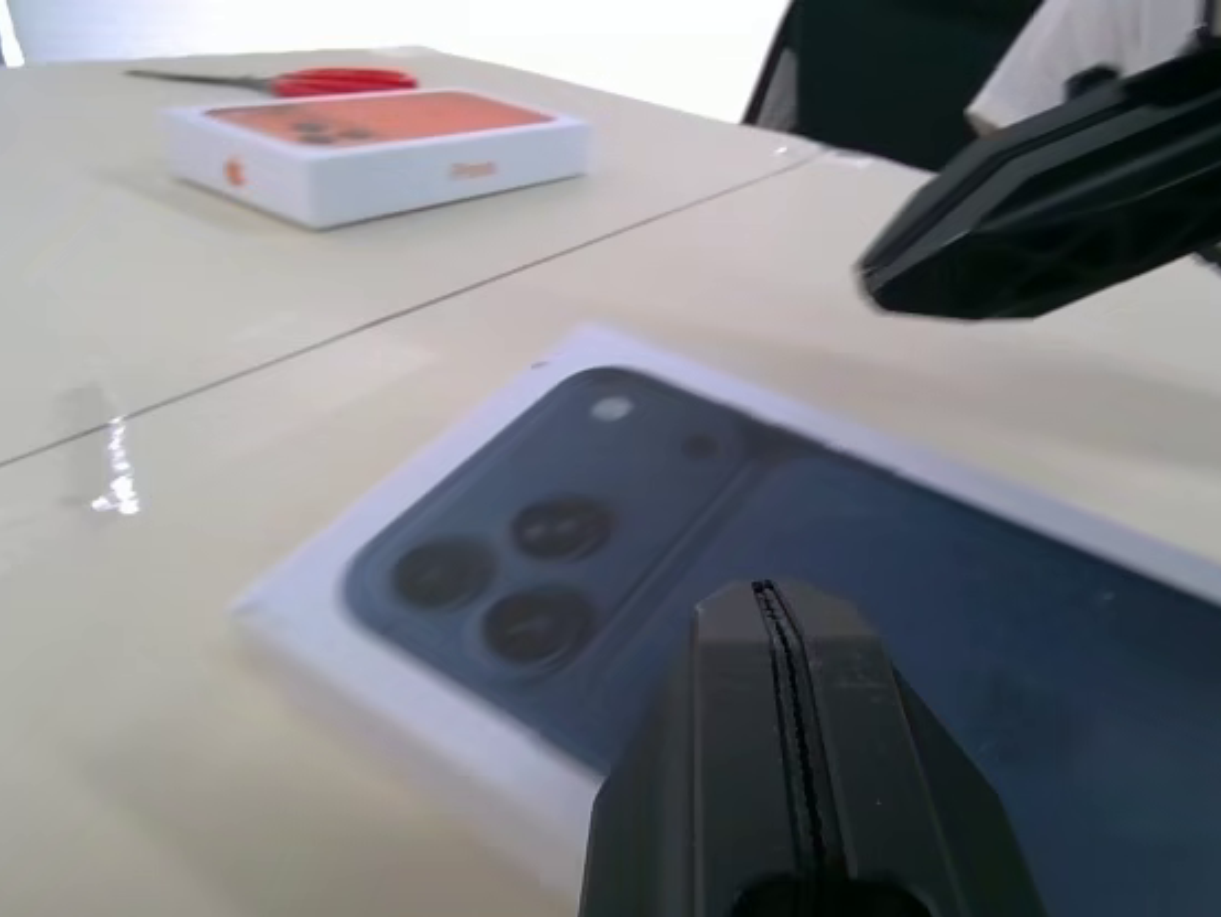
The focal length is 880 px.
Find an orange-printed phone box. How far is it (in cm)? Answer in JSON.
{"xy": [331, 159], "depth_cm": 33.3}
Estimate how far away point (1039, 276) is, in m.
0.148
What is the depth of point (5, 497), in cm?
18.2
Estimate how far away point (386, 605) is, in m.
0.136
